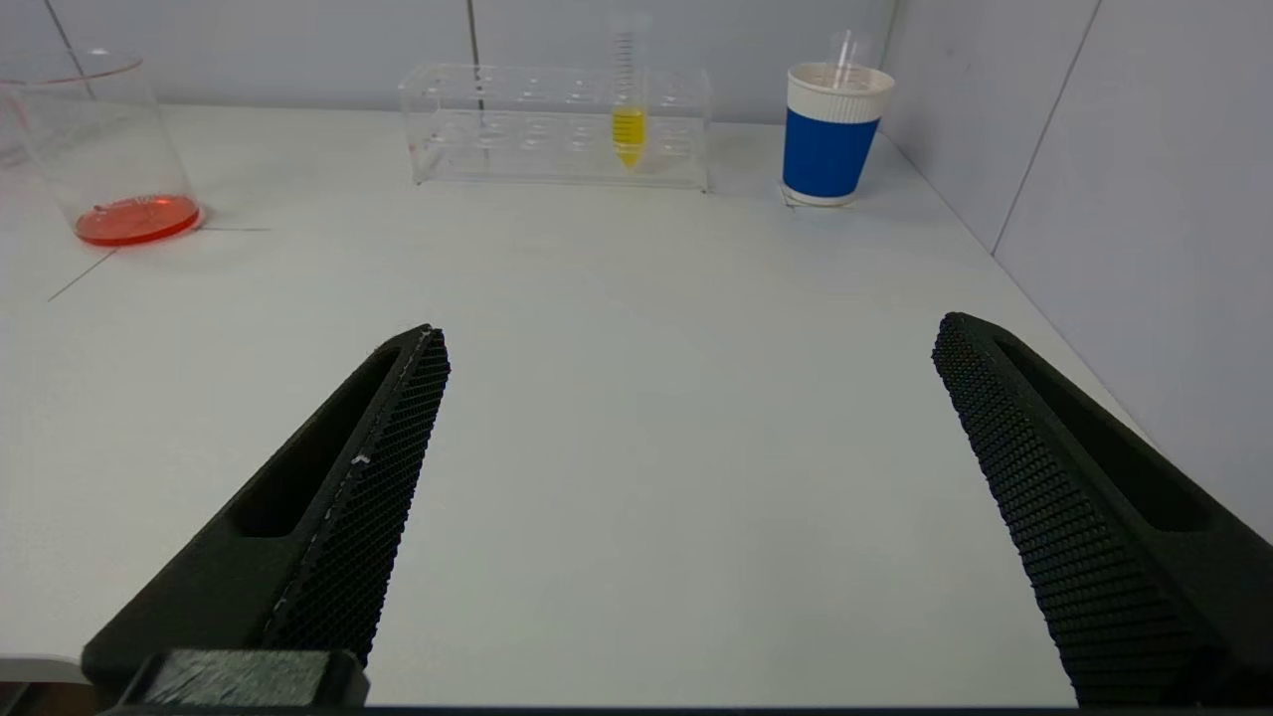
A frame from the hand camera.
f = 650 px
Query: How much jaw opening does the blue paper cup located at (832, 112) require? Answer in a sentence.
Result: The estimated width of the blue paper cup located at (832, 112) is 6.1cm.
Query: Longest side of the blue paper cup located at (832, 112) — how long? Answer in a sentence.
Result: In real life, the blue paper cup located at (832, 112) is about 8.8cm long.
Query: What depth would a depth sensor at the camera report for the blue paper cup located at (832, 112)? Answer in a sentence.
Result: Looking through the camera, the blue paper cup located at (832, 112) is about 45.3cm away.
